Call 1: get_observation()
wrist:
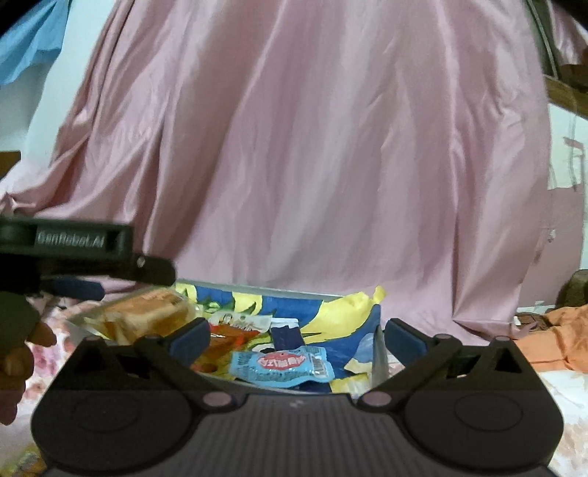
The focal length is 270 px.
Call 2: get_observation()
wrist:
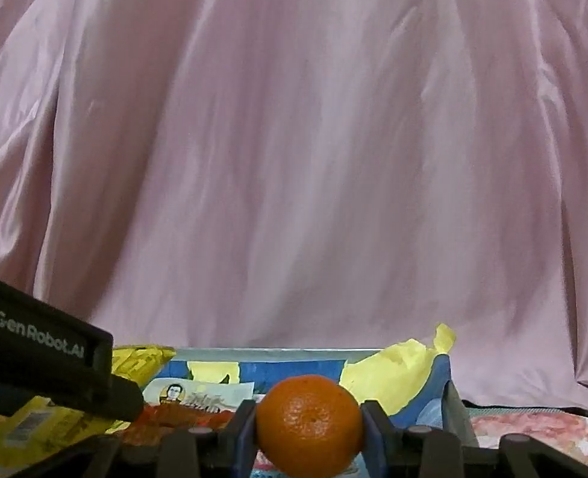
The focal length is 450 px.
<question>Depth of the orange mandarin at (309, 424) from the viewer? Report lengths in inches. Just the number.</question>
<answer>4.5</answer>
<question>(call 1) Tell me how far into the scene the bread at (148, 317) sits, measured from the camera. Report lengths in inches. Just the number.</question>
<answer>10.1</answer>
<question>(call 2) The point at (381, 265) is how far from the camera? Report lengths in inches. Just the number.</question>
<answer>17.6</answer>
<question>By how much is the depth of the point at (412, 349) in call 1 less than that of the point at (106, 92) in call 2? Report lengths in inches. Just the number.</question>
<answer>13.6</answer>
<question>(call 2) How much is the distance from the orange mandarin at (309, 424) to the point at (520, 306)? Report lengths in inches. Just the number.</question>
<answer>16.4</answer>
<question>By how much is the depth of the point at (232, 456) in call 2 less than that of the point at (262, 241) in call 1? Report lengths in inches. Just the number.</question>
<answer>15.9</answer>
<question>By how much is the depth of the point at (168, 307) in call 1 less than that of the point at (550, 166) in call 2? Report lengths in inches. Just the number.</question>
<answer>6.8</answer>
